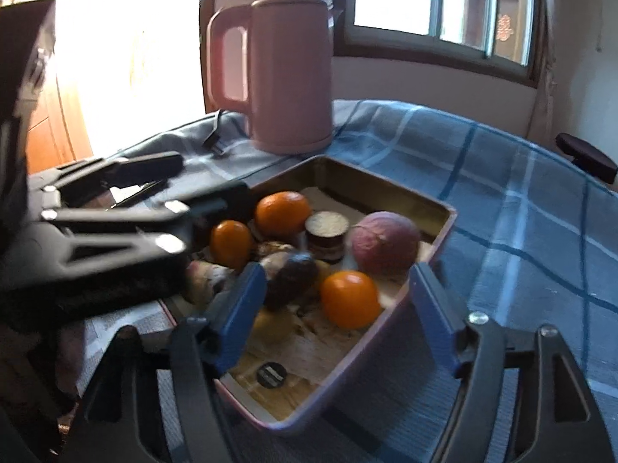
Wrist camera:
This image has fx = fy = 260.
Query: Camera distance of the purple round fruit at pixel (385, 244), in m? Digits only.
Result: 0.166
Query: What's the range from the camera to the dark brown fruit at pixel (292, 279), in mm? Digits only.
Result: 144
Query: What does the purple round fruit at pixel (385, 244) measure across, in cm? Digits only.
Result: 4.9
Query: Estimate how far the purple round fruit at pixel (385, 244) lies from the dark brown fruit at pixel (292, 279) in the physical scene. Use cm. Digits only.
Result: 6.3
